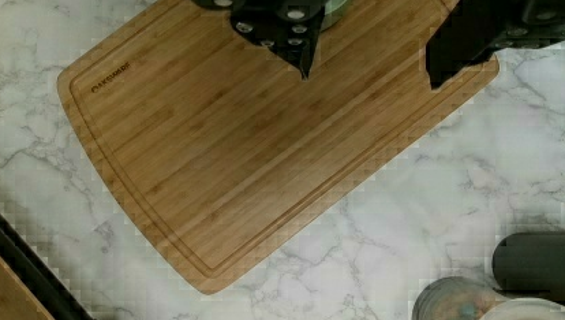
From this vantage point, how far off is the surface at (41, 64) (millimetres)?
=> It's 479 mm away.
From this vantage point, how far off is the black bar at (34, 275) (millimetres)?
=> It's 368 mm away.
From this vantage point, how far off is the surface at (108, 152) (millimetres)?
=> It's 452 mm away.
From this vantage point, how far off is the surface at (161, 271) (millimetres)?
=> It's 452 mm away.
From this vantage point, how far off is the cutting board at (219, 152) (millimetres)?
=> It's 451 mm away.
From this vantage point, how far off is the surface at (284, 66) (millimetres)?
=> It's 461 mm away.
